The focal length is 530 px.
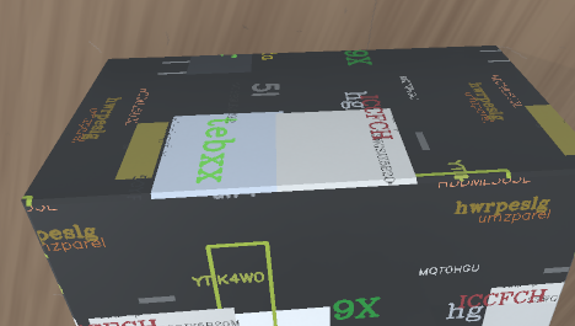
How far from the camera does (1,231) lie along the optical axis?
0.602 feet

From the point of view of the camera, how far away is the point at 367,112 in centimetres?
12.0

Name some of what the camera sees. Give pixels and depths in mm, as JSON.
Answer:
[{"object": "box", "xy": [310, 224], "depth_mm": 102}]

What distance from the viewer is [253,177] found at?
3.95 inches

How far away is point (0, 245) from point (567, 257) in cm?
17.4

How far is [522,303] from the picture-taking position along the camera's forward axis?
11.6 centimetres

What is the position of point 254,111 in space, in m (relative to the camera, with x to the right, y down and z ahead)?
(-0.007, -0.011, 0.122)

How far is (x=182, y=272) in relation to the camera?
0.353 ft

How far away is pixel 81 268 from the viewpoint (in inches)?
4.19

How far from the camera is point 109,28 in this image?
0.484 feet

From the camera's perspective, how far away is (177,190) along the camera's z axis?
9.8cm

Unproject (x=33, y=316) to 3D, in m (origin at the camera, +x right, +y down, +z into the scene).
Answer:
(-0.094, 0.057, 0.206)
